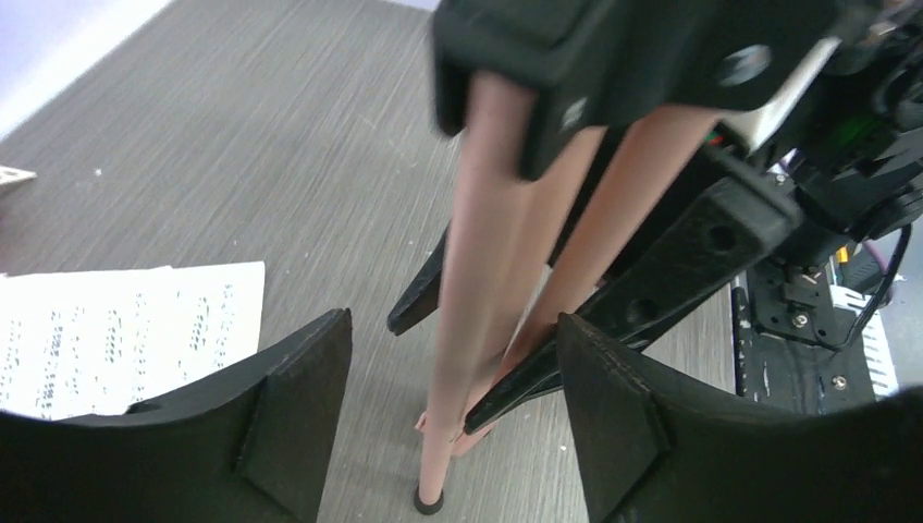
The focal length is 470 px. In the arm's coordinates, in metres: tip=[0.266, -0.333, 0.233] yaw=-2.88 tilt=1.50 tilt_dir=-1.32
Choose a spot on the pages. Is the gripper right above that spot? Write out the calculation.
Pages: pixel (120, 338)
Where the gripper would land: (441, 472)
Gap right in the picture ≈ -0.244 m
Gap up in the picture ≈ 0.088 m
Picture right, in the arm's axes = (cos(yaw), sin(yaw)) = (cos(-2.88), sin(-2.88)) = (-0.966, -0.259)
Picture up, in the arm's axes = (-sin(yaw), cos(yaw)) = (0.259, -0.966)
Move = gap right * picture right + gap up * picture up = -0.244 * (-0.966, -0.259) + 0.088 * (0.259, -0.966) = (0.258, -0.022) m
New position = tip + move = (0.266, -0.333) + (0.258, -0.022) = (0.524, -0.355) m
Distance to move = sqrt(0.258^2 + (-0.022)^2) = 0.259 m
Lined up (within 0.02 m)? 0.259 >= 0.02, so no
